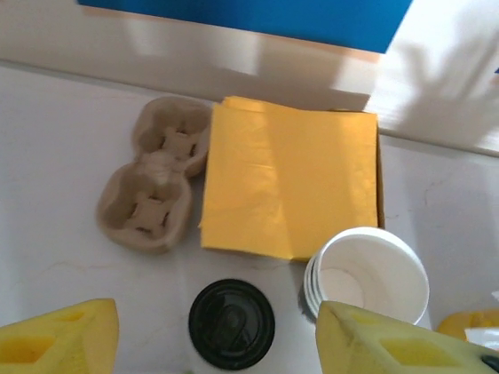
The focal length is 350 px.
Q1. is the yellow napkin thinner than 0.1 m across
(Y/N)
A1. N

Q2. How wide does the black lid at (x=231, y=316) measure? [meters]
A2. 0.089

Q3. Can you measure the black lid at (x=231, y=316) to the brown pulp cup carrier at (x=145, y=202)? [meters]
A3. 0.182

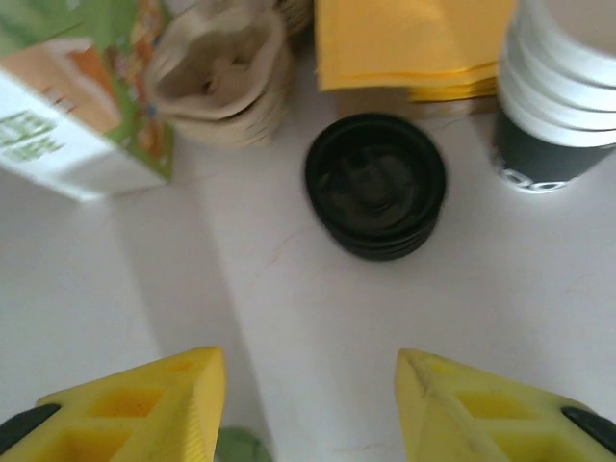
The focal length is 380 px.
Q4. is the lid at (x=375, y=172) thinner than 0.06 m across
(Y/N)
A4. N

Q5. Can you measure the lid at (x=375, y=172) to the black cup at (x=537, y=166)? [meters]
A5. 0.099

